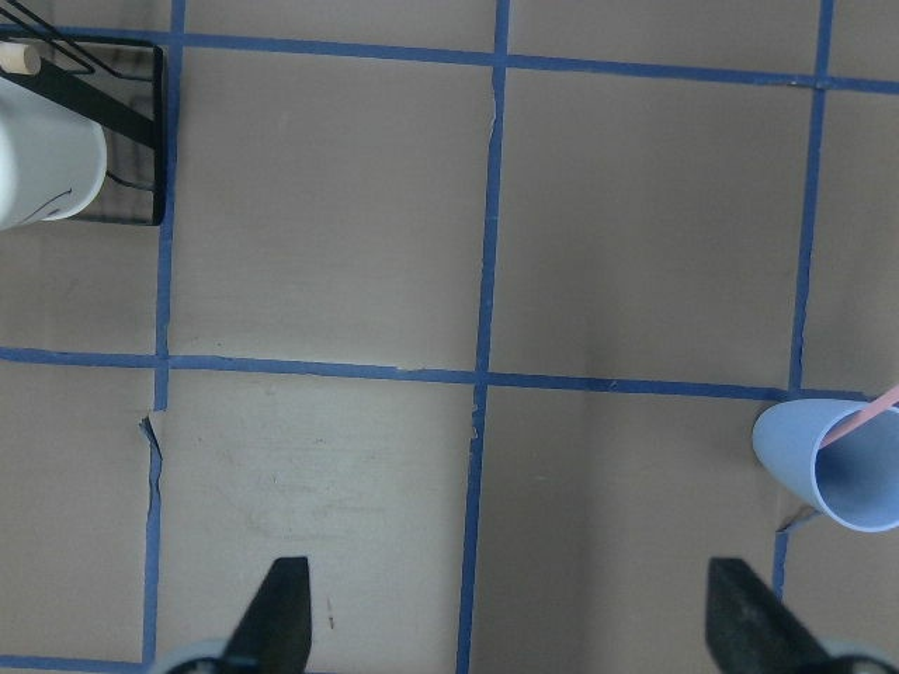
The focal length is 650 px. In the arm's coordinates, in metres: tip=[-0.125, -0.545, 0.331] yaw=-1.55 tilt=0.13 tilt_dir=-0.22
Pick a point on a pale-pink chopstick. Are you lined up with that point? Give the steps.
Pale-pink chopstick: pixel (863, 417)
Spot straight below the gripper: (460, 419)
Gap right in the image ≈ 0.248 m
Gap up in the image ≈ 0.007 m
Image right, in the arm's axes = (cos(yaw), sin(yaw)) = (cos(-1.55), sin(-1.55)) = (0.021, -1.000)
Image up, in the arm's axes = (-sin(yaw), cos(yaw)) = (1.000, 0.021)
Move = gap right * image right + gap up * image up = 0.248 * (0.021, -1.000) + 0.007 * (1.000, 0.021) = (0.012, -0.248) m
New position = tip + move = (-0.125, -0.545) + (0.012, -0.248) = (-0.113, -0.793) m
Distance to move = sqrt(0.012^2 + (-0.248)^2) = 0.248 m
Lined up (within 0.02 m)? 0.248 >= 0.02, so no
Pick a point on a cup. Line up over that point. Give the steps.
Cup: pixel (847, 478)
Spot straight below the gripper: (460, 419)
Gap right in the image ≈ 0.276 m
Gap up in the image ≈ -0.045 m
Image right, in the arm's axes = (cos(yaw), sin(yaw)) = (cos(-1.55), sin(-1.55)) = (0.021, -1.000)
Image up, in the arm's axes = (-sin(yaw), cos(yaw)) = (1.000, 0.021)
Move = gap right * image right + gap up * image up = 0.276 * (0.021, -1.000) + (-0.045) * (1.000, 0.021) = (-0.039, -0.277) m
New position = tip + move = (-0.125, -0.545) + (-0.039, -0.277) = (-0.164, -0.822) m
Distance to move = sqrt((-0.039)^2 + (-0.277)^2) = 0.280 m
Already lined up (within 0.02 m)? 0.280 >= 0.02, so no
